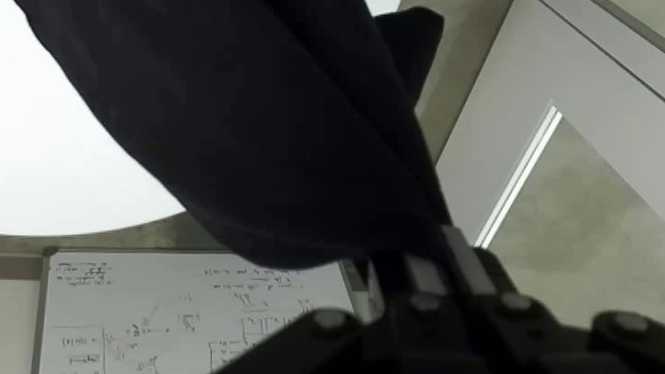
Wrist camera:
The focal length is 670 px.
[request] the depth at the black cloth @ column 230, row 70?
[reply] approximately 6.3 in
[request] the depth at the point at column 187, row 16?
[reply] approximately 6.2 in
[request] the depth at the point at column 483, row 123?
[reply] approximately 69.8 in
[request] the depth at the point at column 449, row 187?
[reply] approximately 74.4 in
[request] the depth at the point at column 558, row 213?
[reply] approximately 86.1 in
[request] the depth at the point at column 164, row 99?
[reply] approximately 6.5 in
